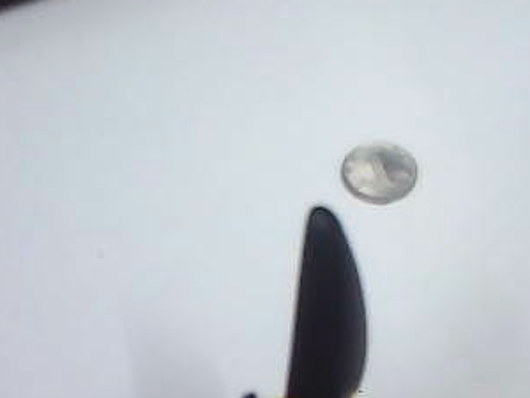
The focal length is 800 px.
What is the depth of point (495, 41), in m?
0.23
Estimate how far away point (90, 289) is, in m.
0.17
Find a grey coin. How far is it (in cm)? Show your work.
Position in the image: (380, 168)
Opposite edges: (341, 173), (416, 173)
Apparent span = 416 − 341 = 75 px
Physical span ≈ 1.8 cm
Distance = focal length × physical span / apparent span = 800 × 1.8 / 75 = 19.2 cm
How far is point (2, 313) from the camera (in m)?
0.17
